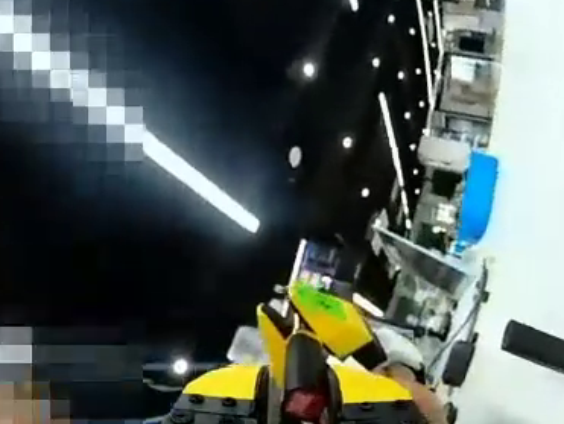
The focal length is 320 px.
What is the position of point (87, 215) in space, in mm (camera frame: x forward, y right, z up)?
(2107, -1473, -20)

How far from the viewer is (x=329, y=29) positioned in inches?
138.59

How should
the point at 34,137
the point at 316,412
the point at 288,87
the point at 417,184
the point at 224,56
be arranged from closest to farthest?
the point at 316,412, the point at 34,137, the point at 224,56, the point at 288,87, the point at 417,184

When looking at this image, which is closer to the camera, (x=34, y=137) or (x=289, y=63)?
(x=34, y=137)

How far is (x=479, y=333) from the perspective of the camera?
427 mm

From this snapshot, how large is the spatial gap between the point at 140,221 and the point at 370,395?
2.694 metres

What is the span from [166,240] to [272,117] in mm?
1656

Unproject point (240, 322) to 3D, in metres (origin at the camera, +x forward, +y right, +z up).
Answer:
(3.714, -0.510, -1.345)

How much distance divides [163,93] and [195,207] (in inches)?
42.27

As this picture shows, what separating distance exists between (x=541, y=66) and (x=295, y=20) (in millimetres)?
3392

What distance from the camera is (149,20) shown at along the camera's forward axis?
1954mm

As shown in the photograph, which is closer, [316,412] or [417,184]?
[316,412]

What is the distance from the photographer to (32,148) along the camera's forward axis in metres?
1.647

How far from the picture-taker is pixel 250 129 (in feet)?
10.147

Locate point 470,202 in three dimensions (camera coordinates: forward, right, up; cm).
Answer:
(73.5, 49.1, 2.5)

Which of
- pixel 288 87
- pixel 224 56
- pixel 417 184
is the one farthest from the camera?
pixel 417 184

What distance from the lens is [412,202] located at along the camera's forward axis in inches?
213.98

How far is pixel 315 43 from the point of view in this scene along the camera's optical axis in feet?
11.258

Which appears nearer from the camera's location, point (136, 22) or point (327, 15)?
point (136, 22)

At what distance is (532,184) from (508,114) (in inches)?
19.25

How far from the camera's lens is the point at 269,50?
2.980 m

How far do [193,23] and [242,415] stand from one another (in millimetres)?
2800

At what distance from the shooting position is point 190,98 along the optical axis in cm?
248.9
